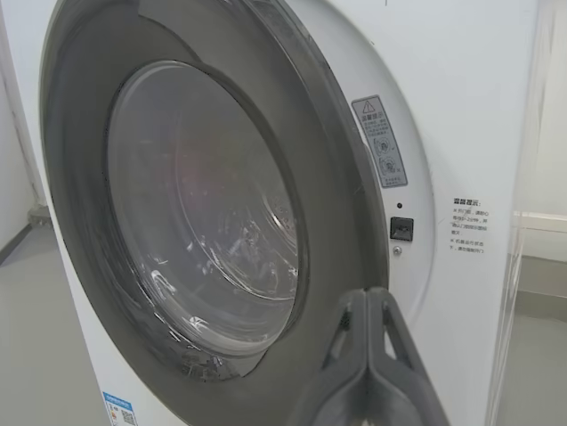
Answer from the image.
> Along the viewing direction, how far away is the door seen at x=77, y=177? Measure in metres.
0.546 m
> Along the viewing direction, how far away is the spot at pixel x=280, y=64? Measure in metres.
0.295 m
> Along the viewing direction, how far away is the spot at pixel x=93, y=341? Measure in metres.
0.688 m
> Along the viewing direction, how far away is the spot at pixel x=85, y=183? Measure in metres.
0.547 m
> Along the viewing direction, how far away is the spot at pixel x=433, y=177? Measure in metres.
0.349 m
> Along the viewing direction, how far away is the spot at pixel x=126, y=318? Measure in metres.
0.558 m
